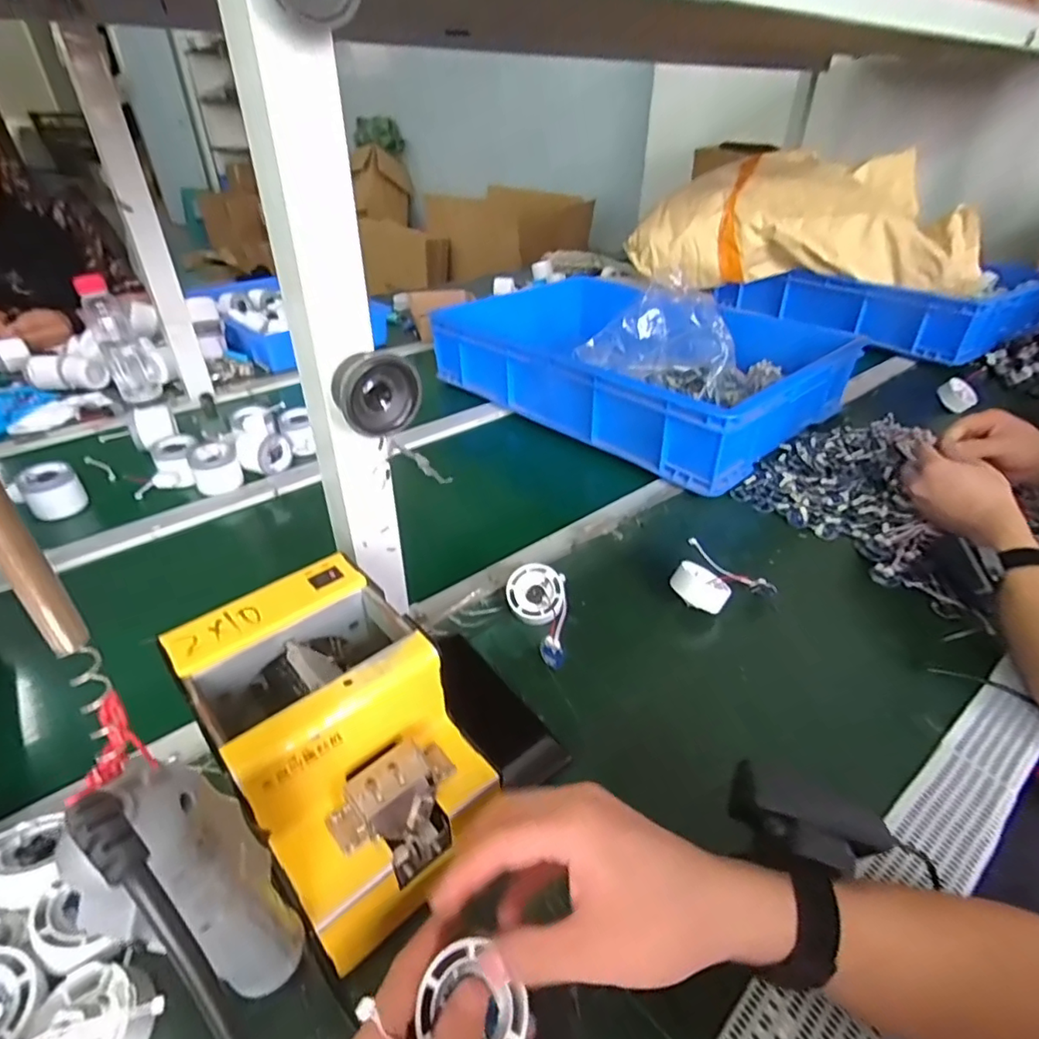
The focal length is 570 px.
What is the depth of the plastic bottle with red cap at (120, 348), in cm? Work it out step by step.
Edge pixels: (86, 274), (153, 403)
True size ~ 24.1 cm
Size in the image = sqrt((153 - 86)**2 + (403 - 274)**2) = 145 px
Distance from the camera = focal length * true size / size in the image = 570 * 24.1 / 145 = 94.7 cm
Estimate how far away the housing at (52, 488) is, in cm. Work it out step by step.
Edge pixels: (38, 463), (66, 519)
True size ~ 7.9 cm
Size in the image = sqrt((66 - 38)**2 + (519 - 463)**2) = 63 px
Distance from the camera = focal length * true size / size in the image = 570 * 7.9 / 63 = 71.5 cm
